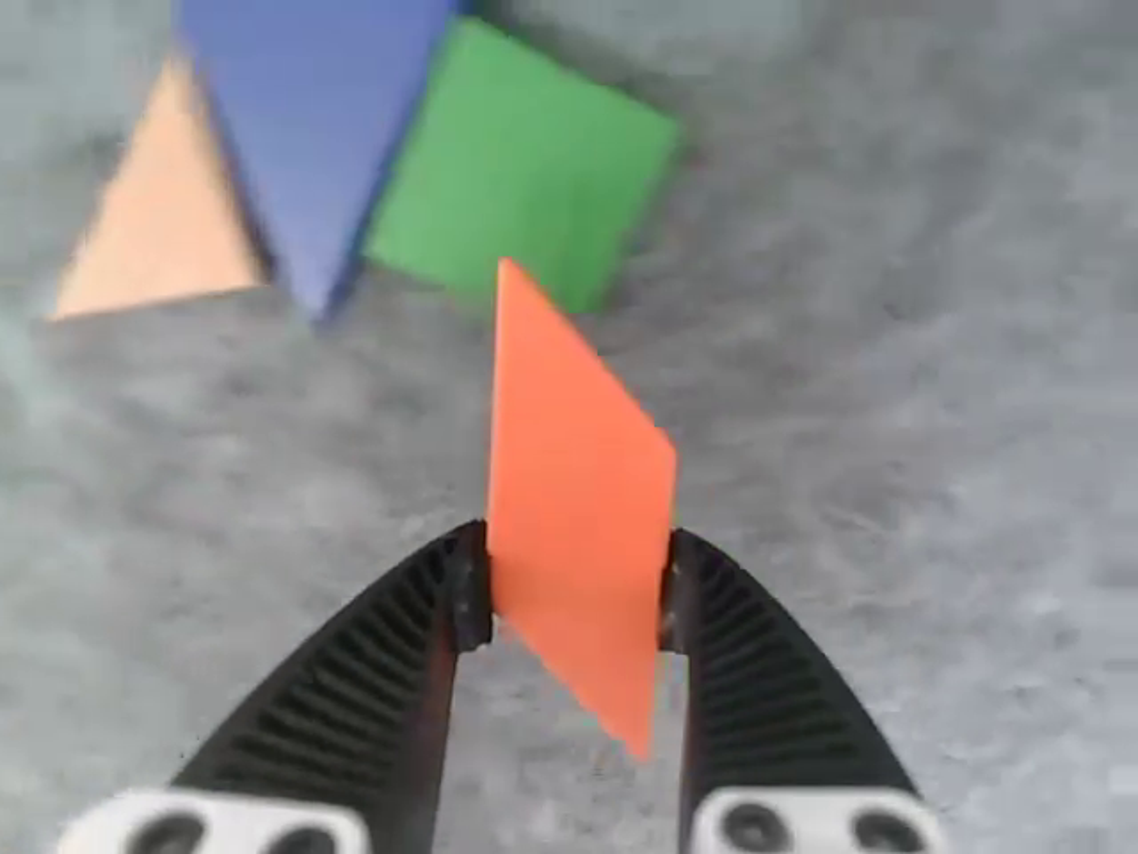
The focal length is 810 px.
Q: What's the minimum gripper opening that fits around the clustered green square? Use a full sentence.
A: The physical width of the clustered green square comes out to 37 millimeters.
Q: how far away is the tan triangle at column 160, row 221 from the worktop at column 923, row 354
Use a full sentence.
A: The segment joining the worktop and the tan triangle has a length of 129 millimeters.
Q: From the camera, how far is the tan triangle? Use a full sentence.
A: From the viewpoint of this photo, the tan triangle is 129 millimeters away.
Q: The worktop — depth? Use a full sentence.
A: Measured from the camera, the worktop is 141 millimeters away.
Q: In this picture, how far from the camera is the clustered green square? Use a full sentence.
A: The clustered green square lies at roughly 124 millimeters from the camera.
